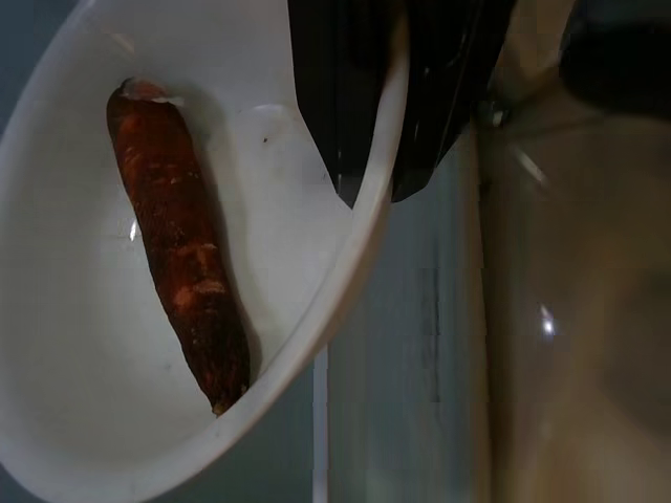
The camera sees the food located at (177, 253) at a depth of 0.121 m.
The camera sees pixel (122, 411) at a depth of 0.129 m.
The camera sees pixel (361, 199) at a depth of 0.069 m.
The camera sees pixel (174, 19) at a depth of 0.142 m.
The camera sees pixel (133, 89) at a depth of 0.152 m.
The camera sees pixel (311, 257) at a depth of 0.117 m.
